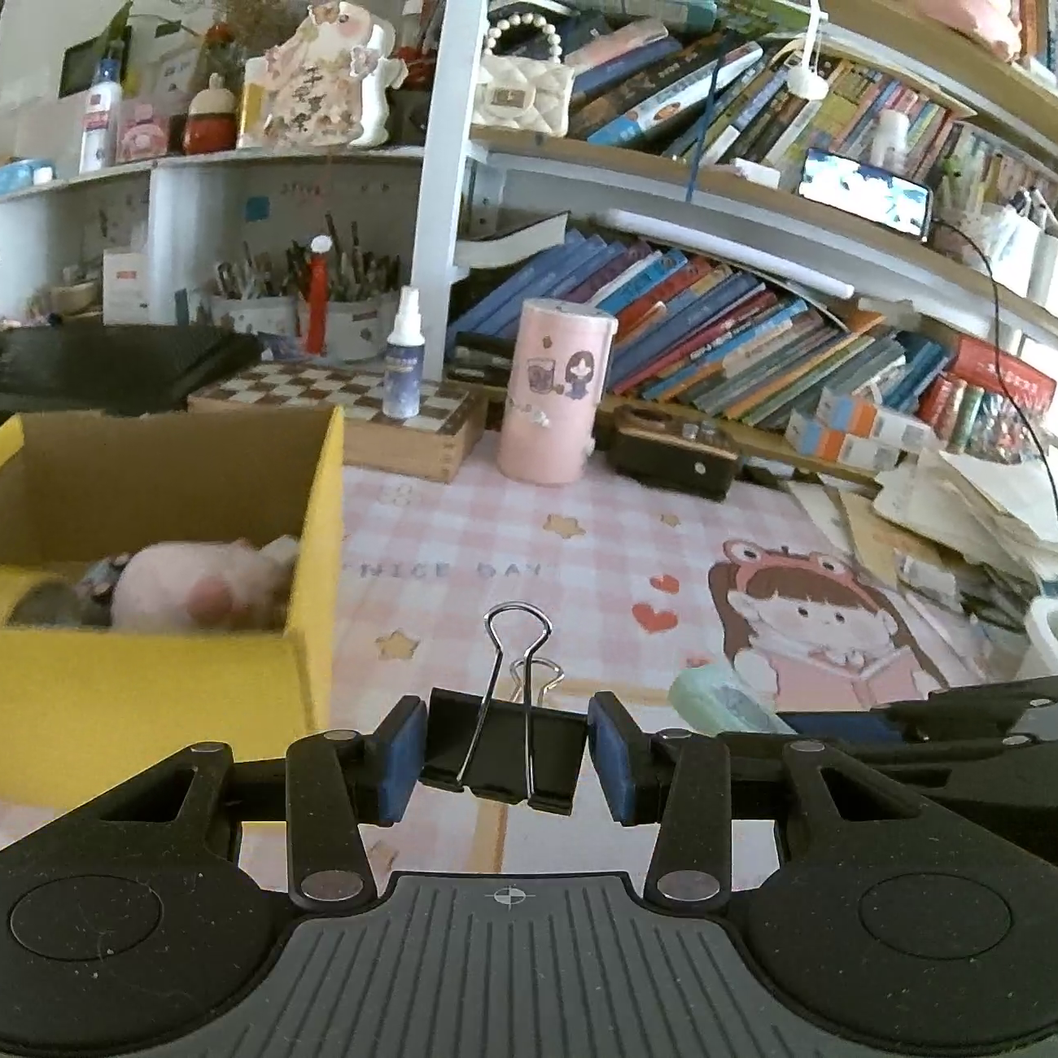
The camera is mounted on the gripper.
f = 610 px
> What's the depth of the yellow cardboard box at (19,714) in this frame? I need it in centimeters. Digits only.
17.5
> Would the pink cylinder cup at (561,351) go between two walls 4.3 centimeters apart?
no
> What does the pink cylinder cup at (561,351) measure lengthwise? I need it in centimeters. Digits only.
16.6
> Depth reading at the pink cylinder cup at (561,351)? I need it in centimeters. Digits only.
49.0
